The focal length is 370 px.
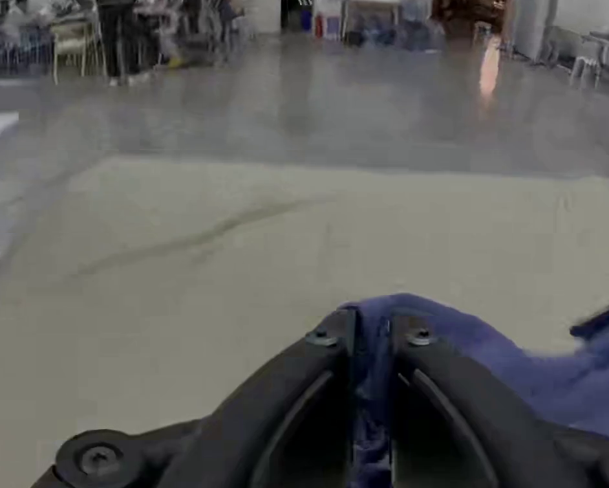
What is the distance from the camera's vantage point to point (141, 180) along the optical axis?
3.677ft

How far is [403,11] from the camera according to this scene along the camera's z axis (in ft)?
16.455

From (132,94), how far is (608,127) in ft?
16.690

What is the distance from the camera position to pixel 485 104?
3.272 meters

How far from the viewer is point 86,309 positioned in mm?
731

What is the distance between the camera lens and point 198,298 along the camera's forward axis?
77.2 centimetres

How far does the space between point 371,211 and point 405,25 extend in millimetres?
5338

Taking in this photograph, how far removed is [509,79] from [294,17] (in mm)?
4108

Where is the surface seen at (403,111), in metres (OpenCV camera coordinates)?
(0.872, -1.167, 3.038)

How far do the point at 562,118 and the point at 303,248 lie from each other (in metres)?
3.586

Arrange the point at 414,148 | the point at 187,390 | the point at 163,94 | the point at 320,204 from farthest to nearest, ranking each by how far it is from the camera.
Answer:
the point at 163,94, the point at 414,148, the point at 320,204, the point at 187,390

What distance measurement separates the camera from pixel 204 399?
0.602m

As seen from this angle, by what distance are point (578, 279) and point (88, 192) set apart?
140.8 centimetres

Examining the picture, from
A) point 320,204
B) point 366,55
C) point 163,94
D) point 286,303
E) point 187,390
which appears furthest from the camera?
point 366,55

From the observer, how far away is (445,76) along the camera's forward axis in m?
4.048

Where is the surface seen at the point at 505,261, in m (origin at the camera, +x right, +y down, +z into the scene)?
(0.486, 0.064, 0.818)

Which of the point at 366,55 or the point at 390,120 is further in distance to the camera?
the point at 366,55

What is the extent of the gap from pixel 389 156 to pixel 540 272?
68.81 inches

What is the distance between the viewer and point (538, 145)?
2.537 m

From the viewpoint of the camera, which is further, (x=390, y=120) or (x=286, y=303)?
(x=390, y=120)

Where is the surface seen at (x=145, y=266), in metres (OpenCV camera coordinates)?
(-0.375, 0.068, 0.836)

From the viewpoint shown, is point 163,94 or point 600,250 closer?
point 600,250

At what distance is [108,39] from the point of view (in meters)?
3.329
